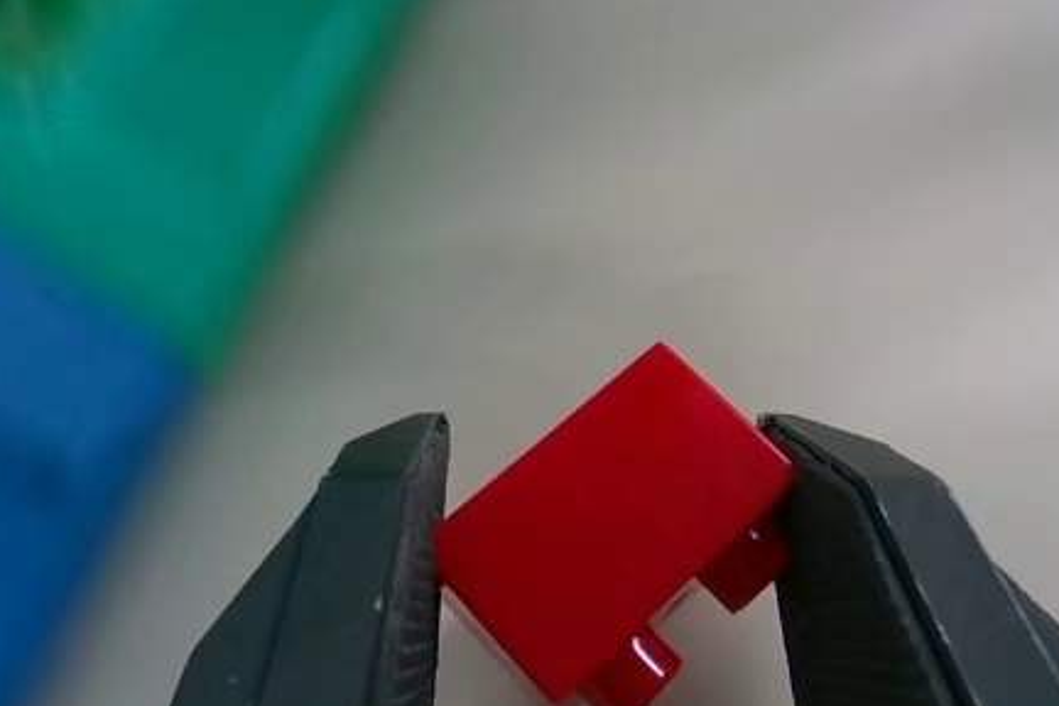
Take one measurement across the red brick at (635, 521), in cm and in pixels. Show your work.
Physical size ~ 3.3 cm
Opposite edges: (503, 654), (742, 415)
Apparent size = sqrt((742 - 503)**2 + (654 - 415)**2) = 338 px
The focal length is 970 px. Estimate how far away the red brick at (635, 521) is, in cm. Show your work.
Distance from the camera = focal length * physical size / apparent size = 970 * 3.3 / 338 = 9.5 cm
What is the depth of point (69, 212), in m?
0.120
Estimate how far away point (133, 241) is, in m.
0.124
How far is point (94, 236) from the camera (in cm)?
12.1
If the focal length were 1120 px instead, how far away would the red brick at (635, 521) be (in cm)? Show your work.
Distance from the camera = focal length * physical size / apparent size = 1120 * 3.3 / 338 = 10.9 cm
